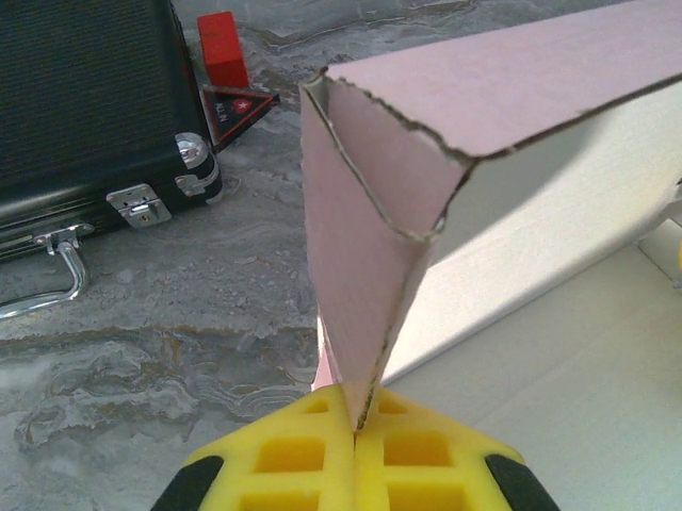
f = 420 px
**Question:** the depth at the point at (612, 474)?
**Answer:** Approx. 15 cm.

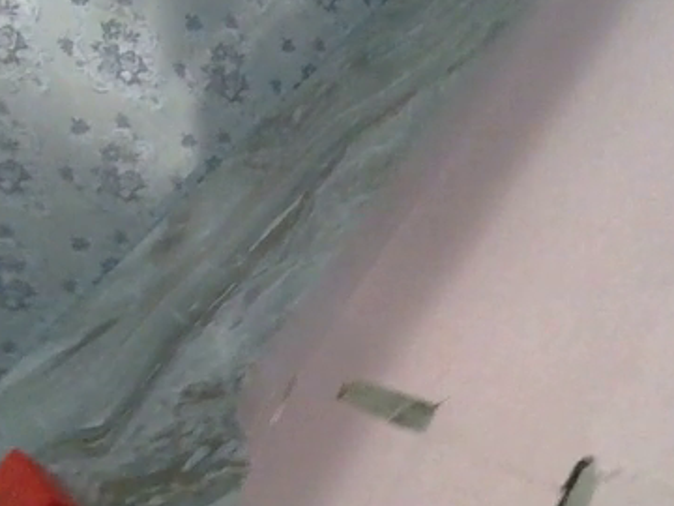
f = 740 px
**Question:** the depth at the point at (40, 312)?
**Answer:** Approx. 54 cm.

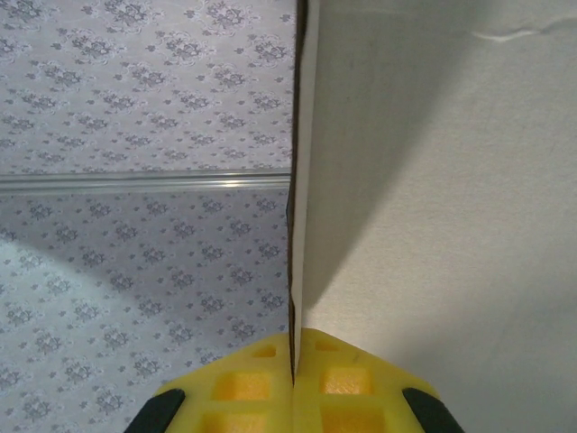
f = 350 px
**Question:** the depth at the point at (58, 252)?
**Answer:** Approx. 78 cm.

